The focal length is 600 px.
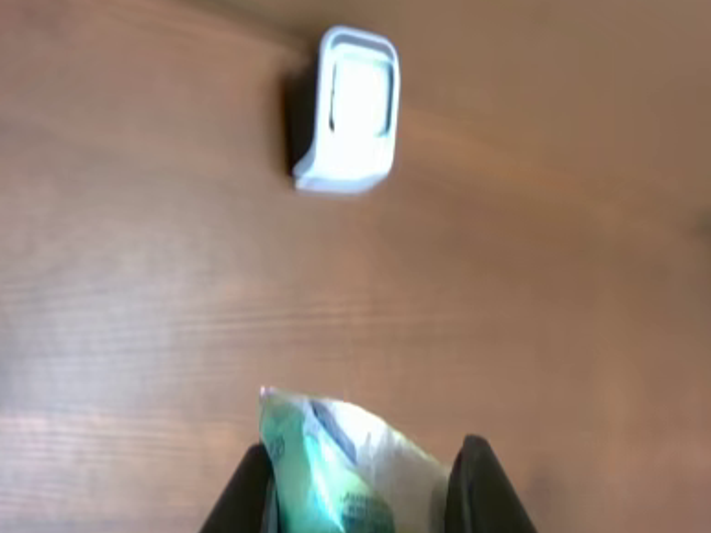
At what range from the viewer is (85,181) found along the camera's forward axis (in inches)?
18.16

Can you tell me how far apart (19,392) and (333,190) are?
12.95 inches

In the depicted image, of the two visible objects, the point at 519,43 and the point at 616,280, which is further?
the point at 616,280

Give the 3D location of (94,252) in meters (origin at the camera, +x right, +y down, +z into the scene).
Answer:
(-0.201, -0.011, 0.455)

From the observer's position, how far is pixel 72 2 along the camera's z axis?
0.48 metres

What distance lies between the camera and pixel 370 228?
2.043 feet

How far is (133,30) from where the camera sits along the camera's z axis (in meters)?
0.51

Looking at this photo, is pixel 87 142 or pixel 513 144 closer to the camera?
pixel 87 142

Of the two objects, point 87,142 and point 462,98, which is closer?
point 87,142

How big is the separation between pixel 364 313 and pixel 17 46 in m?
0.38

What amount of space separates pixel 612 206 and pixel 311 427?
928mm

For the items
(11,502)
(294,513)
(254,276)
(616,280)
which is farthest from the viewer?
(616,280)

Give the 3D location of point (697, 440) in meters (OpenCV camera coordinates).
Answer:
(0.536, 0.273, 0.939)

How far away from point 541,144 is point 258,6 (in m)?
0.42

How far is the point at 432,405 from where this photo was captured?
62.9 cm

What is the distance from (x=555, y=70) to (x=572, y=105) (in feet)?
0.26

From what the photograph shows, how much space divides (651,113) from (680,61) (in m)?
0.10

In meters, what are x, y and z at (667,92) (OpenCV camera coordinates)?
(0.345, -0.192, 0.660)

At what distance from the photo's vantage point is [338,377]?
22.31 inches

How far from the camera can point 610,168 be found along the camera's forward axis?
33.33 inches

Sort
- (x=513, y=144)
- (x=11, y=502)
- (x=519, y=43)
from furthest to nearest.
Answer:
(x=513, y=144) → (x=519, y=43) → (x=11, y=502)

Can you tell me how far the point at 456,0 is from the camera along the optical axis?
21.27 inches

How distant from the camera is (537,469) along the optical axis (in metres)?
0.71
